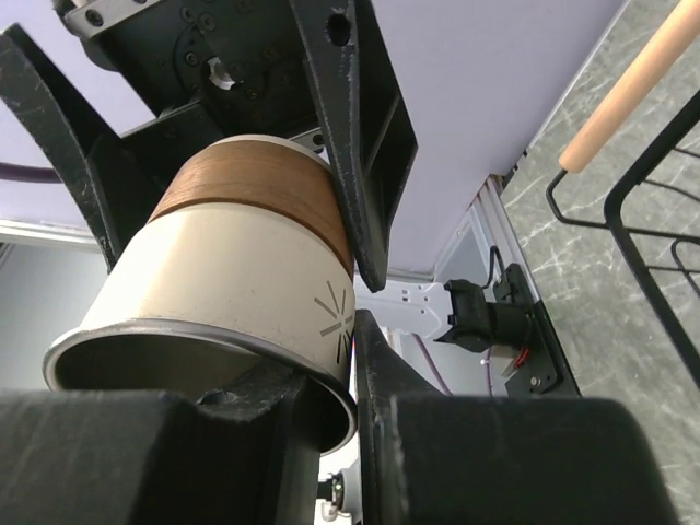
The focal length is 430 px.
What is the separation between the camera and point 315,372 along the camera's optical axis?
0.298 ft

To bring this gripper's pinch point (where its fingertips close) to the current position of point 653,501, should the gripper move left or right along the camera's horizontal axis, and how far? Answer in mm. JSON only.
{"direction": "right", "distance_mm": 26}

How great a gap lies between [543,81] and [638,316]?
0.388 metres

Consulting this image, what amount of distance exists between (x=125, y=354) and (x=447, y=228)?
2.691ft

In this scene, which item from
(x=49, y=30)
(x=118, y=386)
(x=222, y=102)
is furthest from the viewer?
(x=49, y=30)

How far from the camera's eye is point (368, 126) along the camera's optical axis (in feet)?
0.499

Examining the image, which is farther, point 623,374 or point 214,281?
point 623,374

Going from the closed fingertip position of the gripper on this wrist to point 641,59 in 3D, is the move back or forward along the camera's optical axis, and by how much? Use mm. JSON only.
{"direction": "forward", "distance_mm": 100}

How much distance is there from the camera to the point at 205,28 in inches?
5.98

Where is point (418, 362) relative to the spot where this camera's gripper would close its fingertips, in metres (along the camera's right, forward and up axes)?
(0.145, 0.848, -0.218)

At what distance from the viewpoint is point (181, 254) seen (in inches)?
3.89

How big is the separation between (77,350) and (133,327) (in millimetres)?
34

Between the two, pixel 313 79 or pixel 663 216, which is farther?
pixel 663 216

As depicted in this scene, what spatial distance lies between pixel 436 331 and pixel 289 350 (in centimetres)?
48.8

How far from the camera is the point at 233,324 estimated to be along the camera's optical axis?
0.087m

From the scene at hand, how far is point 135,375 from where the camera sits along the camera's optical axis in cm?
12.6

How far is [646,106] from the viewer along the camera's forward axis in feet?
1.574

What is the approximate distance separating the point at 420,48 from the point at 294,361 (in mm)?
617

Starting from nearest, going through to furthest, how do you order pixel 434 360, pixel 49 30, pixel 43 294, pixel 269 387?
pixel 269 387
pixel 49 30
pixel 434 360
pixel 43 294

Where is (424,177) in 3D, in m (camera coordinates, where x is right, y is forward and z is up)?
(0.122, 0.789, 0.153)

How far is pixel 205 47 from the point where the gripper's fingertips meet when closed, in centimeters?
11.4

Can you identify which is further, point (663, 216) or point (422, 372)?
point (422, 372)

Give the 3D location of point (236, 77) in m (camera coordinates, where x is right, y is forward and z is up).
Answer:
(-0.047, 0.165, 0.071)

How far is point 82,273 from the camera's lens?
233.9cm

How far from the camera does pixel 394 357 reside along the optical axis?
9.5 cm

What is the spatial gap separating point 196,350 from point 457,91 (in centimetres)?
63.5

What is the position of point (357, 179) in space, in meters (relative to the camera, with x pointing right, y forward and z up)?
(0.000, 0.132, 0.025)
